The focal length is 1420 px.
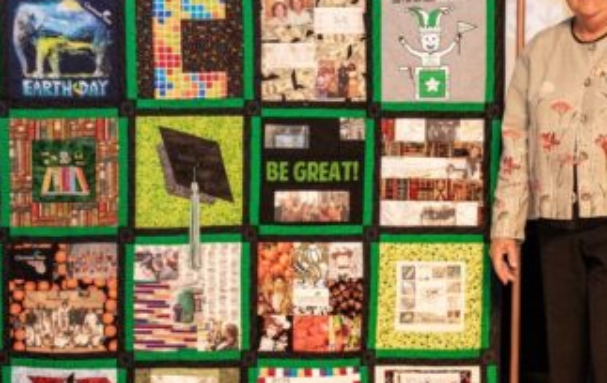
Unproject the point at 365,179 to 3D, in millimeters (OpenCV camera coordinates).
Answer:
(149, -29, 3400)

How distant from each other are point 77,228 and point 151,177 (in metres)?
0.21

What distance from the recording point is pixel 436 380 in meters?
3.43

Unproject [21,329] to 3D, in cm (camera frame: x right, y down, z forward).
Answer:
(-65, 32, 336)

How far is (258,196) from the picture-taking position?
11.1ft

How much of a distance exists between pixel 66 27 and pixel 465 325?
1.18 m

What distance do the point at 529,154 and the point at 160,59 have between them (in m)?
0.90

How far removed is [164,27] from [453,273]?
2.97 ft

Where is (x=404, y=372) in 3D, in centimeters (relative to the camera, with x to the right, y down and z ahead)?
(25, 44, 342)

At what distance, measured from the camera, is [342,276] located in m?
3.41

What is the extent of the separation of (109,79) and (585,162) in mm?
1119

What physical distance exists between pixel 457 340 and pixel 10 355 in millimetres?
1058

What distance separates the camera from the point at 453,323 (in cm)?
343

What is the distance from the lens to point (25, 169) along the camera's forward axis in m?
3.34

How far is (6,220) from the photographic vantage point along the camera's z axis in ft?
11.0

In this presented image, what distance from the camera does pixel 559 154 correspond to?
326 cm

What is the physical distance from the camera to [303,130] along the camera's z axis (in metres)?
3.38

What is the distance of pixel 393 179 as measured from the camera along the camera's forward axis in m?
3.40
